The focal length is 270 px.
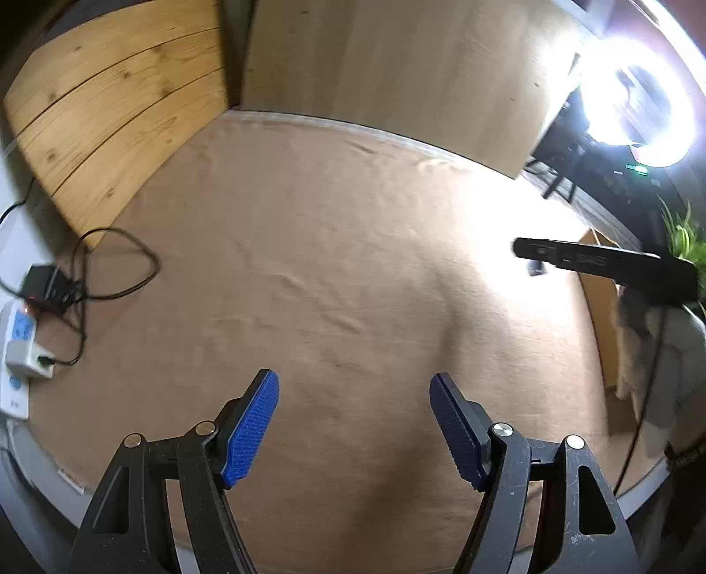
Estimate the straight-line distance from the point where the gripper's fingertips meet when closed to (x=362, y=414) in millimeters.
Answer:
73

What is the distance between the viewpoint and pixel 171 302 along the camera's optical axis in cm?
19.5

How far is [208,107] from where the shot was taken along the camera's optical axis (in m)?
0.328

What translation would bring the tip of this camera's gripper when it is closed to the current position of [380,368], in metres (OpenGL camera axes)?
(0.020, -0.017, -0.075)

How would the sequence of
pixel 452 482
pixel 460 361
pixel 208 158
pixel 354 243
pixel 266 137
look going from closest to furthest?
pixel 452 482 < pixel 460 361 < pixel 354 243 < pixel 208 158 < pixel 266 137

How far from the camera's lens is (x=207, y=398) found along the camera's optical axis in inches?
6.58

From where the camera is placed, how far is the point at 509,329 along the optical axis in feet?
0.816

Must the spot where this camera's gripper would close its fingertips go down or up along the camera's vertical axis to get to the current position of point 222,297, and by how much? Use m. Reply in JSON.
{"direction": "up", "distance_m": 0.038}

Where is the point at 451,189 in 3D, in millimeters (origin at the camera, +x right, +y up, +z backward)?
(139, 161, -349)

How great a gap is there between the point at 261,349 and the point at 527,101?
56.0 cm

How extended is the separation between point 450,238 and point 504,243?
9.1 centimetres

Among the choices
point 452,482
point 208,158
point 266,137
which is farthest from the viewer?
point 266,137

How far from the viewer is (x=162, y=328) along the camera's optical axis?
0.599 feet

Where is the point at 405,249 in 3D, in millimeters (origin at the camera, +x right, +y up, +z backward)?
(52, 53, -271)

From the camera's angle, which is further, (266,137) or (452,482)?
(266,137)

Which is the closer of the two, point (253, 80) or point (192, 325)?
point (192, 325)

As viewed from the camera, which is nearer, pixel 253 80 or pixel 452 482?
pixel 452 482

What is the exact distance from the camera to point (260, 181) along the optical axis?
11.14 inches

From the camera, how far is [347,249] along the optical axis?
256 mm

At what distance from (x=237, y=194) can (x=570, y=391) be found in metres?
0.441

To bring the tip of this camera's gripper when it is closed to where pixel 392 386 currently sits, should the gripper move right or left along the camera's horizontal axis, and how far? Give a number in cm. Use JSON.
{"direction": "right", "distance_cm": 3.0}

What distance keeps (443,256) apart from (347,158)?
190 millimetres

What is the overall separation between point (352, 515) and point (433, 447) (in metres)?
0.081

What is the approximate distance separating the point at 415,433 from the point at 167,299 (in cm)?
23.1

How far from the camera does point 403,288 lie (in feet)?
0.805

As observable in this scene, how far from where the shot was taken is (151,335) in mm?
177

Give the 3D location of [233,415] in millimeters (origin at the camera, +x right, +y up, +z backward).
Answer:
(-40, -38, -79)
